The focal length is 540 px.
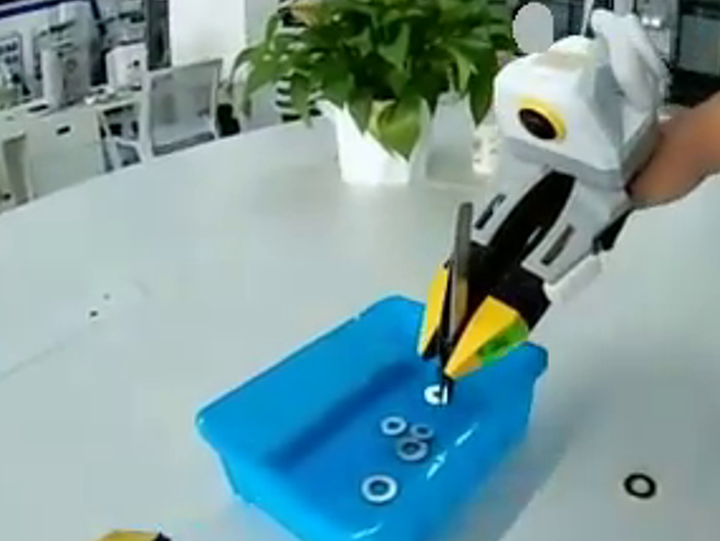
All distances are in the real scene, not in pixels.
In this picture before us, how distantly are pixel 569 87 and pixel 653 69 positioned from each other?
0.142 feet

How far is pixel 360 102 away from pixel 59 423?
0.50 m

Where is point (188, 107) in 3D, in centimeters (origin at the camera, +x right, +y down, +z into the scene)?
(-89.7, -82.5, 254.3)

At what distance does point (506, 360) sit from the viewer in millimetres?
308

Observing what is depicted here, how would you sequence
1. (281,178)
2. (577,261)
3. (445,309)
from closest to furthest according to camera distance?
(577,261), (445,309), (281,178)

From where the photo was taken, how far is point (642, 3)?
16.052 feet

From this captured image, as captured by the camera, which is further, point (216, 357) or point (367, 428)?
point (216, 357)

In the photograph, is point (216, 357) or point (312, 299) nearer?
point (216, 357)

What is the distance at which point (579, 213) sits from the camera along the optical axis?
0.26 m

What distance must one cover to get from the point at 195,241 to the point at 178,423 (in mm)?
326

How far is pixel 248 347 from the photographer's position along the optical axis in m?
0.41

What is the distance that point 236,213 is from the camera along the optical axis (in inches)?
27.74

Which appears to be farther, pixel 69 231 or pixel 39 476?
pixel 69 231

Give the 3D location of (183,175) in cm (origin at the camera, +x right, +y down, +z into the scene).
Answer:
(-32.4, -17.1, 92.2)

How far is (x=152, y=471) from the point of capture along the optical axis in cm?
29.4

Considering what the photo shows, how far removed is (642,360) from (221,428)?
0.984 ft

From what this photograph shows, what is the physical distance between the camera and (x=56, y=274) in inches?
22.43

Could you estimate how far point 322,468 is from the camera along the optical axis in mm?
288

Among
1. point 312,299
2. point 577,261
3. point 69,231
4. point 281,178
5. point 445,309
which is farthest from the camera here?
point 281,178

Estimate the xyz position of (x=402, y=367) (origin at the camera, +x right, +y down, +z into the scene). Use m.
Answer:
(0.029, 0.068, 0.366)

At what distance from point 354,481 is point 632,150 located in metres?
0.23

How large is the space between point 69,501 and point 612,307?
448 millimetres

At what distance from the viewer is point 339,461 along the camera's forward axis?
0.961ft
